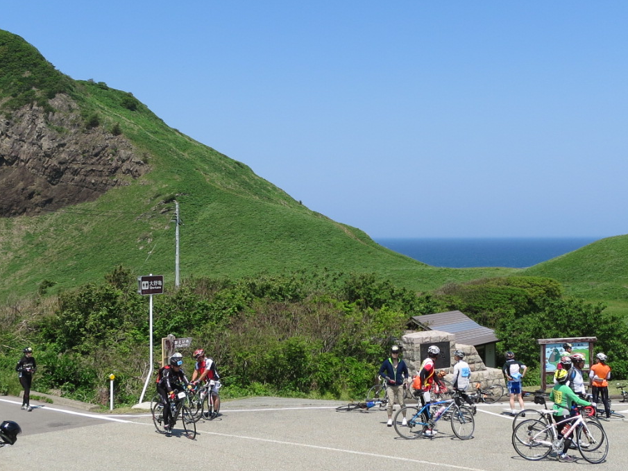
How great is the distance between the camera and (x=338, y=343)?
81.1 feet

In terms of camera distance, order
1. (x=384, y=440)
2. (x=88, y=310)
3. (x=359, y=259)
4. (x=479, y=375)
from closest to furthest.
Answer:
(x=384, y=440) → (x=479, y=375) → (x=88, y=310) → (x=359, y=259)

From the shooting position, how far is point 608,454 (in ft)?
45.5

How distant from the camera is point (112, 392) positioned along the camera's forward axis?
1901 cm

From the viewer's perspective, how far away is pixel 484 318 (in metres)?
40.1

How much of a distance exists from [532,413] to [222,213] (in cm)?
6535

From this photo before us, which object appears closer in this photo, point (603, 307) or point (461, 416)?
point (461, 416)

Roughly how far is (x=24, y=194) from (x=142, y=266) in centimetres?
2108

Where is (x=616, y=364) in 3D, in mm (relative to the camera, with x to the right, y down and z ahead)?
(12642, 5389, 29169)

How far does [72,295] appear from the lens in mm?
30558

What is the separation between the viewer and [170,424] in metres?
15.4

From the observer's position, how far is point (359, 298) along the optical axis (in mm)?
33028

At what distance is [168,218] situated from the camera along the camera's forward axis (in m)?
77.0

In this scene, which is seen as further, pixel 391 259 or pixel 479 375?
pixel 391 259

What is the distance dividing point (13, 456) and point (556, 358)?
48.6 feet

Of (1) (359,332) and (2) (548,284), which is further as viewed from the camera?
(2) (548,284)

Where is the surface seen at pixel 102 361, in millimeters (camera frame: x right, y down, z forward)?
(-7014, 4181, 23286)

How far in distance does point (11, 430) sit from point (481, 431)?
1005cm

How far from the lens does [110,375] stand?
62.0 feet

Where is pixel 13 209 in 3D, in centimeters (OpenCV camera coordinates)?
(-3417, -301, 7930)

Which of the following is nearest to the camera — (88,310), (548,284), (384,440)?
(384,440)

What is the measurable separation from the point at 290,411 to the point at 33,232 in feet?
218

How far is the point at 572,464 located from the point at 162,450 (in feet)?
25.6
